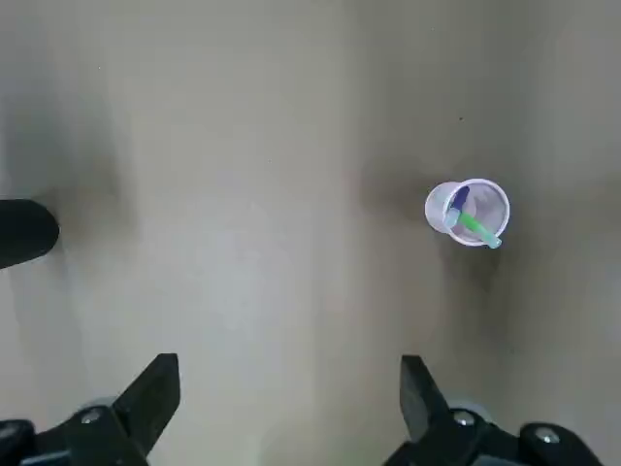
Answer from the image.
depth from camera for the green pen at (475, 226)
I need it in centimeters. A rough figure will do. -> 51
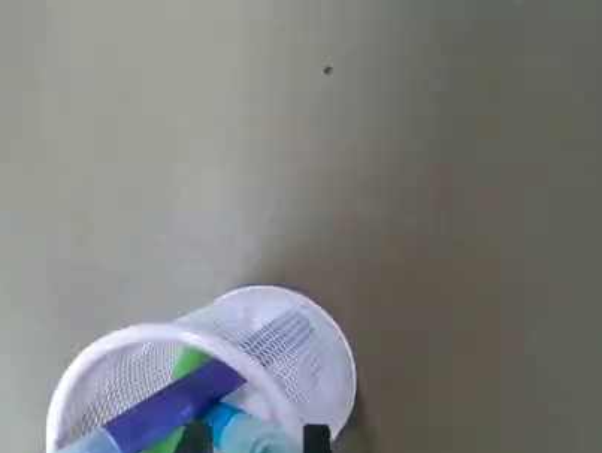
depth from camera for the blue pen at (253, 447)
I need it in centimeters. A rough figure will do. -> 16
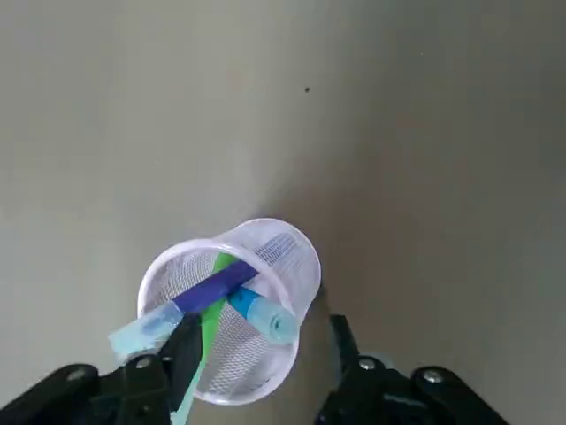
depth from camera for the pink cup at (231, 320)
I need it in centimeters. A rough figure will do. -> 22
